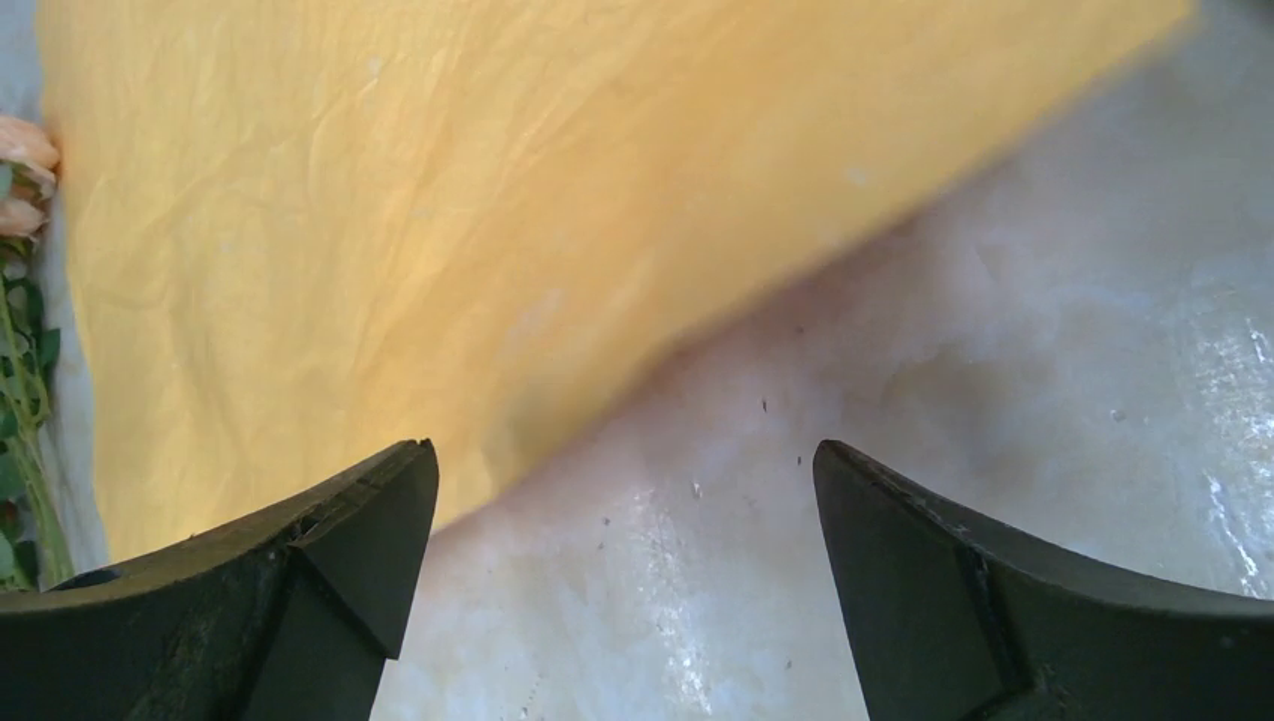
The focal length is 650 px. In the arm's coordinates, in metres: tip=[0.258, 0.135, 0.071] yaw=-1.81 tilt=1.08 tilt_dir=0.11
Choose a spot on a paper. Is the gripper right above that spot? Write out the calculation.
Paper: pixel (422, 203)
Going straight down, the gripper lands at: (726, 449)
Offset right in the image ≈ -0.133 m
Offset up in the image ≈ 0.100 m
Image right, in the arm's axes = (cos(yaw), sin(yaw)) = (cos(-1.81), sin(-1.81)) = (-0.237, -0.972)
Image up, in the arm's axes = (-sin(yaw), cos(yaw)) = (0.972, -0.237)
Move = offset right × image right + offset up × image up = -0.133 × (-0.237, -0.972) + 0.100 × (0.972, -0.237) = (0.129, 0.106) m
New position = tip + move = (0.258, 0.135) + (0.129, 0.106) = (0.387, 0.241) m
Distance to move = √(0.129² + 0.106²) = 0.167 m
Lined up (within 0.02 m)? 0.167 ≥ 0.02, so no
